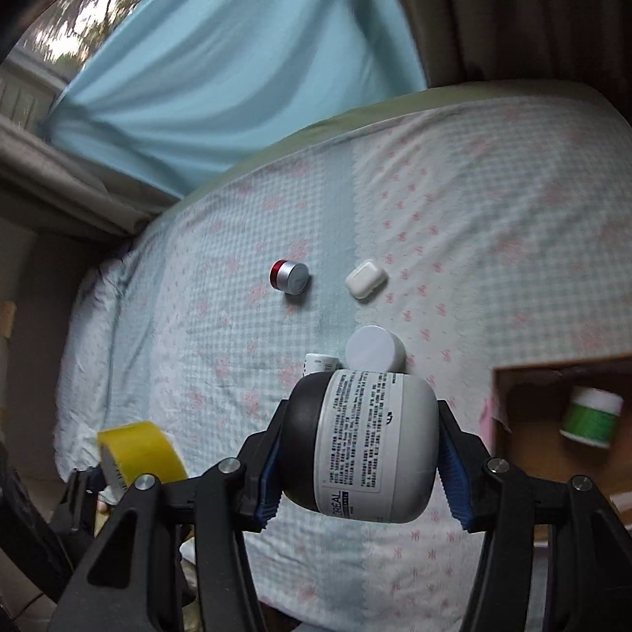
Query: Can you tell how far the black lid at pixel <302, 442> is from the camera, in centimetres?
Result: Somewhere near 8.3 centimetres.
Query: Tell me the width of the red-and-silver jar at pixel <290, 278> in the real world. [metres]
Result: The red-and-silver jar at pixel <290, 278>: about 0.066 metres.
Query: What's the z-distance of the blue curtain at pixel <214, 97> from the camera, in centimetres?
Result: About 61.3 centimetres from the camera.
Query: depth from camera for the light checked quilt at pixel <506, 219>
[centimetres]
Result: That's 36.4 centimetres.
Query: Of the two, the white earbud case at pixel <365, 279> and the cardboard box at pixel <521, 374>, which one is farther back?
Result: It would be the white earbud case.
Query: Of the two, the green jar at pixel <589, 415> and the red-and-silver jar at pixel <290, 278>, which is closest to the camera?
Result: Should be the green jar.
